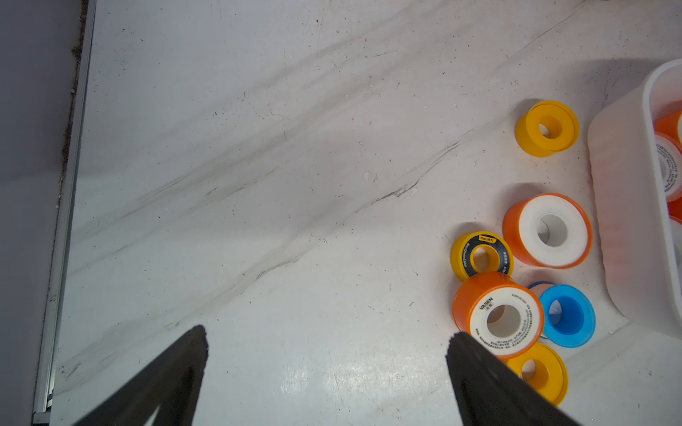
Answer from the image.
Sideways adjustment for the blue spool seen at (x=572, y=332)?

Right 0.228m.

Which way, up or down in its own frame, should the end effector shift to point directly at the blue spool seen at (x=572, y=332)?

Down.

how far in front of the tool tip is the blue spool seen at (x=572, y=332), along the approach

0.093m.

